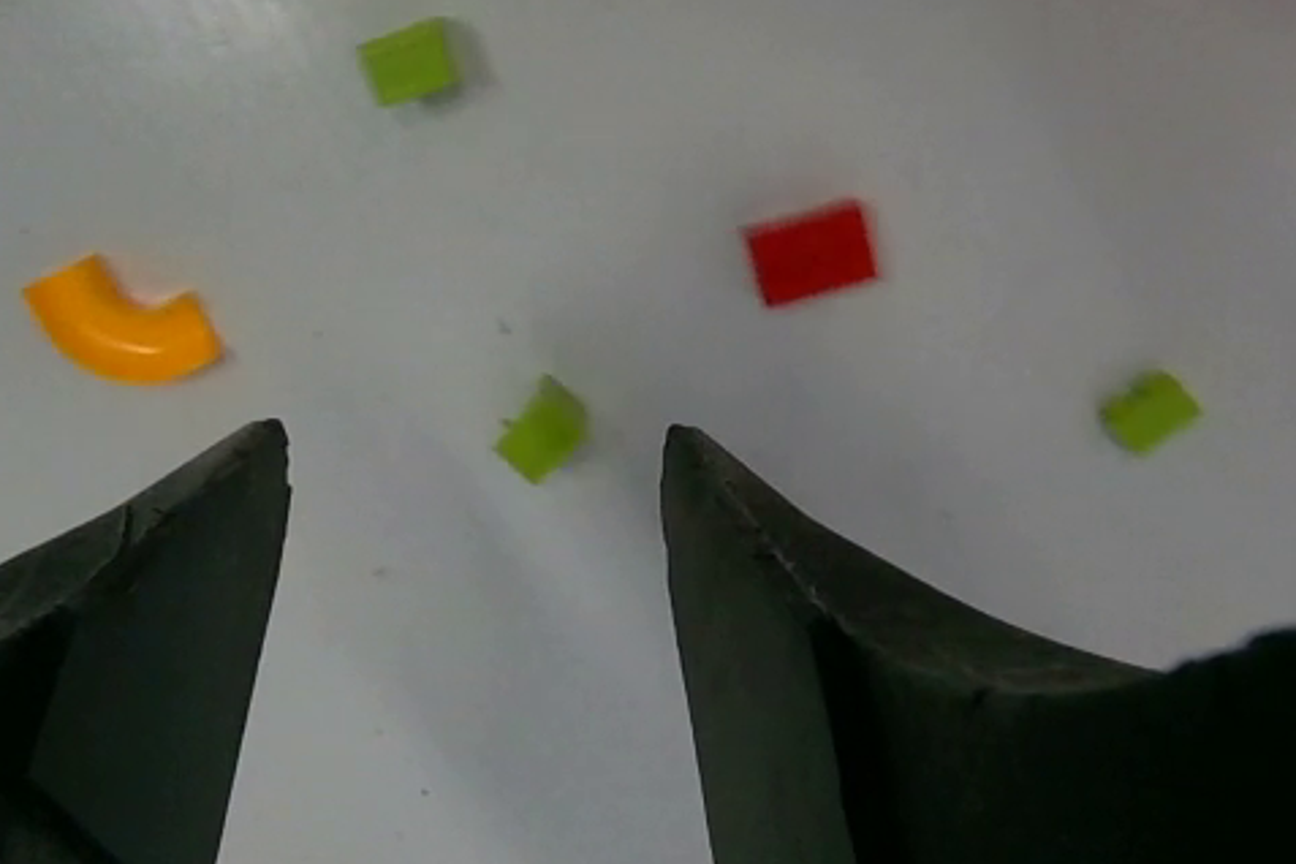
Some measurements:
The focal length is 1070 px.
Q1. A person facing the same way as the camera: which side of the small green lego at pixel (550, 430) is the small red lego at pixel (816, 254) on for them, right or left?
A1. right

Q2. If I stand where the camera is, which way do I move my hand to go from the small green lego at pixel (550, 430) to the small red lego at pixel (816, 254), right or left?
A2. right

